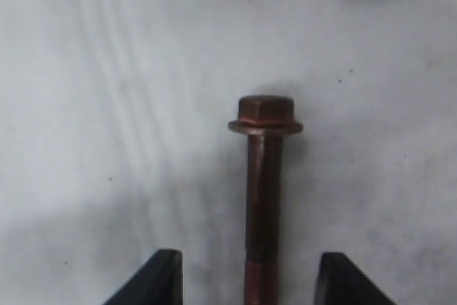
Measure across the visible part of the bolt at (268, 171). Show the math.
Physical size ≈ 6.3 cm
Edge pixels: (263, 95), (278, 304)
Apparent size = √((278 - 263)² + (304 - 95)²) = 210 px
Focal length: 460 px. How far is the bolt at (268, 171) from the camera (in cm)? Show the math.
Depth = focal length × physical size / apparent size = 460 × 6.3 / 210 = 13.8 cm
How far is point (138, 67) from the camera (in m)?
0.126
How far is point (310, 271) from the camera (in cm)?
13.7
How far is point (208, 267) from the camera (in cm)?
13.5
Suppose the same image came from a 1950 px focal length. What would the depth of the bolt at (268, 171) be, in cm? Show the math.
Depth = focal length × physical size / apparent size = 1950 × 6.3 / 210 = 58.5 cm
